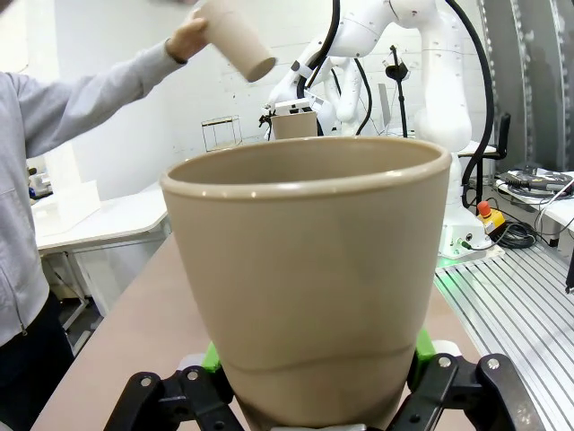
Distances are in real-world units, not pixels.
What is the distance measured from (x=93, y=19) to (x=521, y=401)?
2653 millimetres

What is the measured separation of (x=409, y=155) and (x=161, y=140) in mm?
3225

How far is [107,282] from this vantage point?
190.8 centimetres

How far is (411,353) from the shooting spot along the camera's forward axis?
9.1cm

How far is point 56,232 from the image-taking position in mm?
1185

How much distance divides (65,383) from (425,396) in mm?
518

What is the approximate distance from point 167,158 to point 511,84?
4.062m

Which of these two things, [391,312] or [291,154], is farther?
[291,154]

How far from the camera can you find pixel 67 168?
1.626 m

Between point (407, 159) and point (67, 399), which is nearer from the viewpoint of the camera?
point (407, 159)

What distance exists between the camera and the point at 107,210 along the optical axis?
1377 mm

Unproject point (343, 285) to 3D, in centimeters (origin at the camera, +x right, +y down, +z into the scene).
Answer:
(1.1, 1.3, 6.4)

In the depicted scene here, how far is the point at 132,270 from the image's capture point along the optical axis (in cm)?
208.6

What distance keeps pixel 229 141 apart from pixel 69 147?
3.610 ft

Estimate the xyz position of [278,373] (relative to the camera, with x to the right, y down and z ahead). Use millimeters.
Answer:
(-3, 39, 78)

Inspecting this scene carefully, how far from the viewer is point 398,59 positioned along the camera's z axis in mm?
1850

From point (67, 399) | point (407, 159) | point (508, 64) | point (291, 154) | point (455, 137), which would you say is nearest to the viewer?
point (407, 159)

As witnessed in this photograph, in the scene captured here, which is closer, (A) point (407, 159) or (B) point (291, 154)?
(A) point (407, 159)

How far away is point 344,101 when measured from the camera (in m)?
1.777

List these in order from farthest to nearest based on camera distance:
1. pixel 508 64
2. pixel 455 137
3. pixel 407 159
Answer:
1. pixel 508 64
2. pixel 455 137
3. pixel 407 159

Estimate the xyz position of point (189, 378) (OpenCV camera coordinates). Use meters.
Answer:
(-0.032, 0.051, 0.094)

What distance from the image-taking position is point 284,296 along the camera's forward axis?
65 millimetres

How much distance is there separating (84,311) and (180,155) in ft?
6.539
